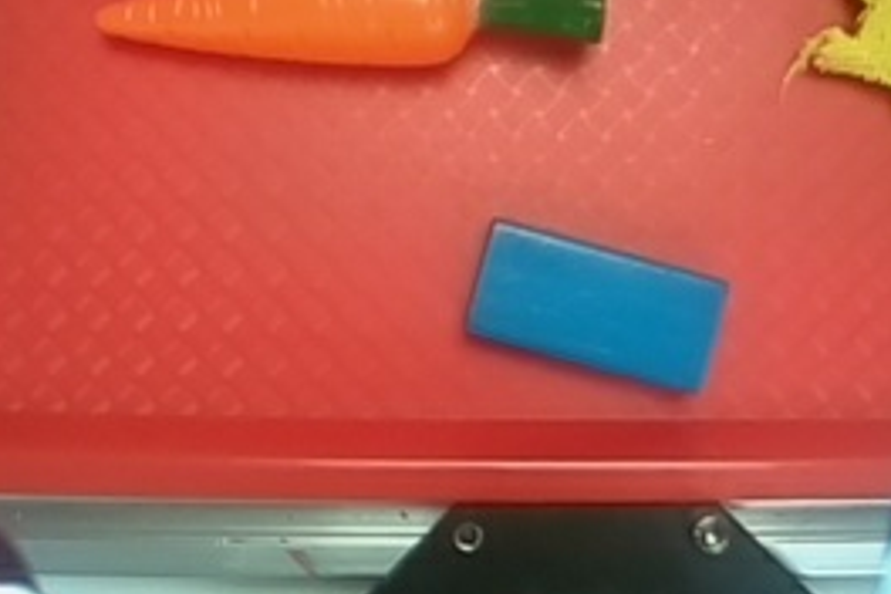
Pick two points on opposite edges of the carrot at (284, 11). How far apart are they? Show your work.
Physical size ≈ 12.7 cm
Edges: (99, 11), (605, 11)
Size in the image = 605 - 99 = 506 px
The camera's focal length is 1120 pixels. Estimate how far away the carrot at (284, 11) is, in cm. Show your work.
Depth = focal length · physical size / size in the image = 1120 · 12.7 / 506 = 28.1 cm
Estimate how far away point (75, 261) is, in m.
0.285
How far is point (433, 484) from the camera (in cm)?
27.1
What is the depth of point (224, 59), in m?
0.290
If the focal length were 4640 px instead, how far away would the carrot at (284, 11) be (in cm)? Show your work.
Depth = focal length · physical size / size in the image = 4640 · 12.7 / 506 = 116.5 cm
